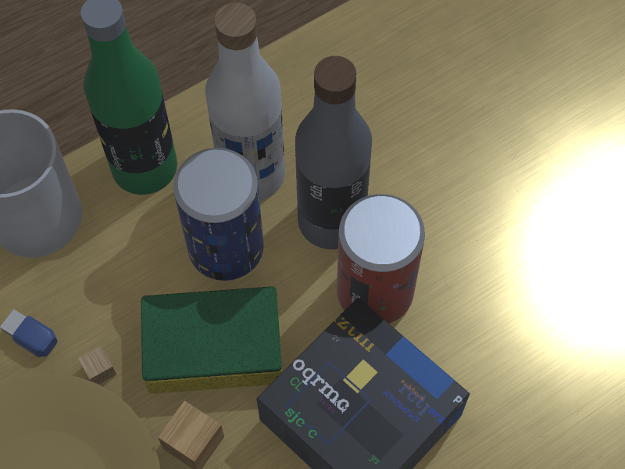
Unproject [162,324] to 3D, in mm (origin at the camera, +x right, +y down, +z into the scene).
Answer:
(-122, 73, 947)

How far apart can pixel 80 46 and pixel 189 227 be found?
0.65m

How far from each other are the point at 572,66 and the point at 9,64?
0.71 metres

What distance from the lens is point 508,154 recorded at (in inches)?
41.70

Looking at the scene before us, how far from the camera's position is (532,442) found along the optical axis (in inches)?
37.16

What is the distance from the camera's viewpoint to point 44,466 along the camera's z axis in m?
0.93

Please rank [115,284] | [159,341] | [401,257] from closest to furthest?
[401,257] → [159,341] → [115,284]

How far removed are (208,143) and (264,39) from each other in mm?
702

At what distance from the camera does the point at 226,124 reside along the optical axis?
0.92 metres

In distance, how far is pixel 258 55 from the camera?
0.88 m

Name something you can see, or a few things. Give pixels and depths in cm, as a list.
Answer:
- box (362, 397): 89.9 cm
- bottle (246, 98): 89.9 cm

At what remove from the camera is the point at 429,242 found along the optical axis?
102.1 cm

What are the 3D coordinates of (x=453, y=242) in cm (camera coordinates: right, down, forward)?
(12.3, 0.7, 102.1)

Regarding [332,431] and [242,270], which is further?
[242,270]

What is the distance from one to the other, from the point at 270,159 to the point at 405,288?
0.532 ft

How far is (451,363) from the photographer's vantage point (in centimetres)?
97.3

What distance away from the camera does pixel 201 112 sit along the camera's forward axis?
107.9 cm

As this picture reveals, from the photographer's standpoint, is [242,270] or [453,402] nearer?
[453,402]
